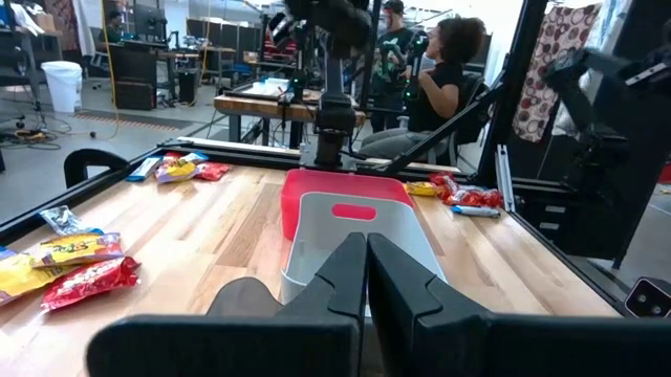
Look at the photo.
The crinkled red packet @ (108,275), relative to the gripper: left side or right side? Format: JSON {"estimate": "left"}
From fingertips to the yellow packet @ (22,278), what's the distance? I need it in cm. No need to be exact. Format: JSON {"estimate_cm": 38}
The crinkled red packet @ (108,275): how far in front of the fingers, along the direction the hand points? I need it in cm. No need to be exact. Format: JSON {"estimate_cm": 19}
